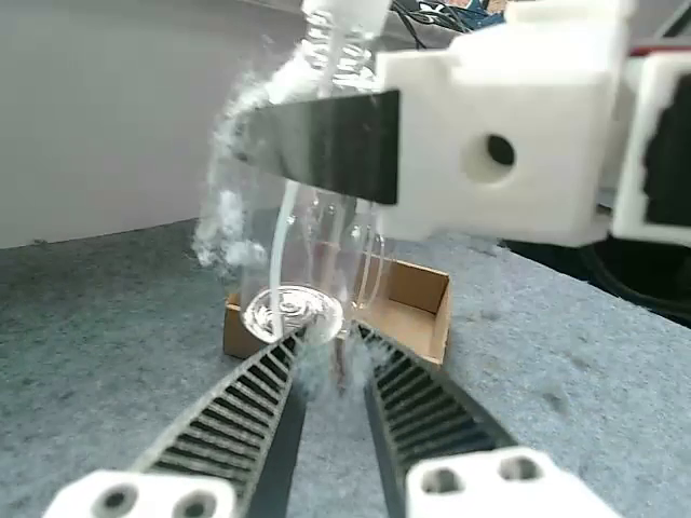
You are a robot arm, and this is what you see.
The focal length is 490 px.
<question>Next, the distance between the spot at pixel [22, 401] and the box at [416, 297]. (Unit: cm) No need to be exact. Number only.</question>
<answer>31</answer>
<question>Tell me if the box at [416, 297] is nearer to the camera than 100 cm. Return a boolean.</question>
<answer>True</answer>
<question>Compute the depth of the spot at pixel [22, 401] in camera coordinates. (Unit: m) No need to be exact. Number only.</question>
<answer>0.28</answer>
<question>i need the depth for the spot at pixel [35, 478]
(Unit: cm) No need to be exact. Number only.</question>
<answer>24</answer>
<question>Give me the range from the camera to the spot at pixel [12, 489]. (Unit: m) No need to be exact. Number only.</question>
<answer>0.23</answer>
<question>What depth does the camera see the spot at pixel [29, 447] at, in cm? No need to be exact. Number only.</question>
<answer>26</answer>
